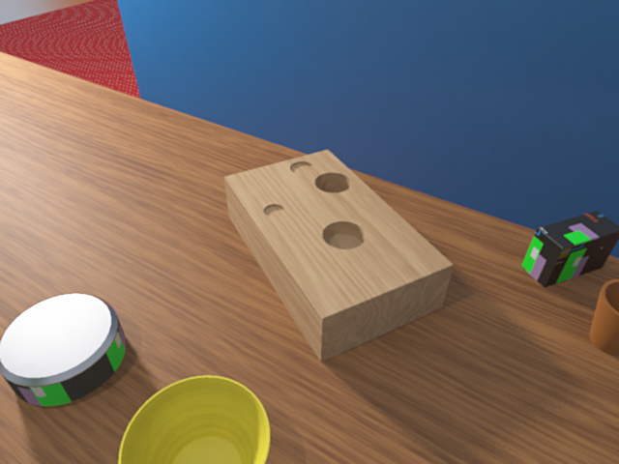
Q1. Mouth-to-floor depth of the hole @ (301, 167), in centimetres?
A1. 0.3 centimetres

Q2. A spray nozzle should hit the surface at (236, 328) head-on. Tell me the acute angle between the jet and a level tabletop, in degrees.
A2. 90 deg

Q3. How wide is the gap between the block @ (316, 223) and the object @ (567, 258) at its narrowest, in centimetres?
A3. 10.3 centimetres

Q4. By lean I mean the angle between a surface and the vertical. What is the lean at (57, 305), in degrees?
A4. 90 deg

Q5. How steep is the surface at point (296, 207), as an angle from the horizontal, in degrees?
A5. 0 deg

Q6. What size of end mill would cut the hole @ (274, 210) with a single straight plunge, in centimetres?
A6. 2.0 centimetres

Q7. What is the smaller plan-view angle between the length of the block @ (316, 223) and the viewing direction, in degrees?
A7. 28 deg

